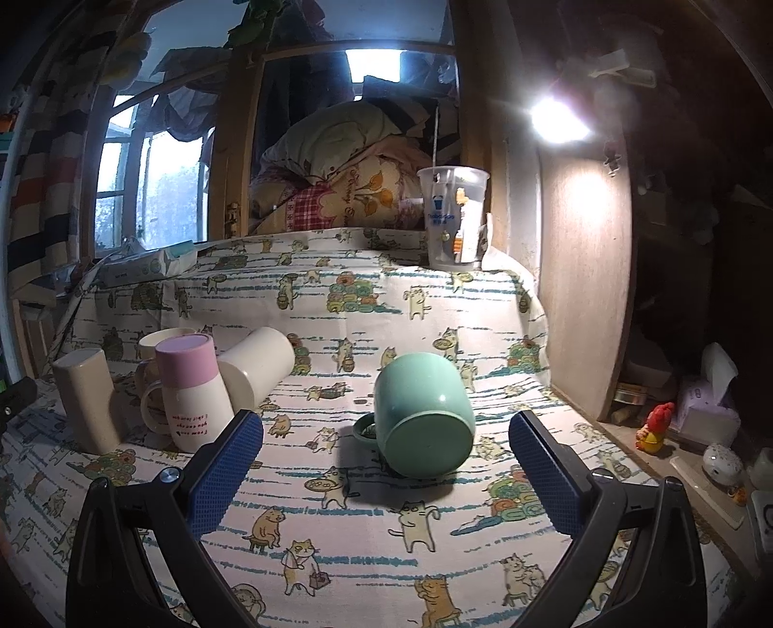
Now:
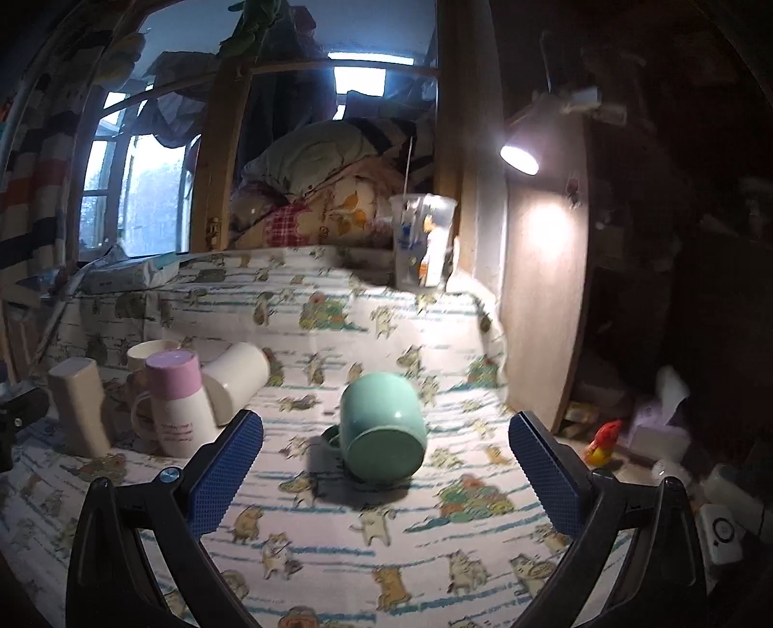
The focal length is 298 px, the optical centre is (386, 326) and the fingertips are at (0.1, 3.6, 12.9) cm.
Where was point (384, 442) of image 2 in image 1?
[428, 429]
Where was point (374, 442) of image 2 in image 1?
[417, 430]
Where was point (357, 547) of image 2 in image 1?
[396, 554]
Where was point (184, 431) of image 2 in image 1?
[198, 424]
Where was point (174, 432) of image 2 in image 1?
[187, 425]
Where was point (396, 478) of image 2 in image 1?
[440, 472]
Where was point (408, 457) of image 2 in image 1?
[455, 446]
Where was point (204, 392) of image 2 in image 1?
[220, 380]
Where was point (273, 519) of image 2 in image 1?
[297, 523]
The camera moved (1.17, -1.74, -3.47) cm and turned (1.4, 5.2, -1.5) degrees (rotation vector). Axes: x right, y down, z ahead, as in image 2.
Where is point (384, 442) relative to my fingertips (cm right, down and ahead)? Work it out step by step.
In image 1: (428, 429)
Lens distortion: too large to triangulate
Depth by eye ≈ 24.5 cm
Right of the camera ≈ -0.2 cm
Down from the camera ≈ 10.1 cm
From the fingertips = (right, down, depth) − fingertips = (-0.2, 10.1, 24.5) − (0.1, 3.6, 12.9) = (-0.3, 6.5, 11.6) cm
Would the fingertips close on that exact spot? no
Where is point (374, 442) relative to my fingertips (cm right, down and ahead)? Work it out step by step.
In image 1: (417, 430)
Lens distortion: too large to triangulate
Depth by eye ≈ 24.4 cm
Right of the camera ≈ -1.1 cm
Down from the camera ≈ 10.1 cm
From the fingertips = (right, down, depth) − fingertips = (-1.1, 10.1, 24.4) − (0.1, 3.6, 12.9) = (-1.2, 6.5, 11.5) cm
Would the fingertips close on that exact spot? no
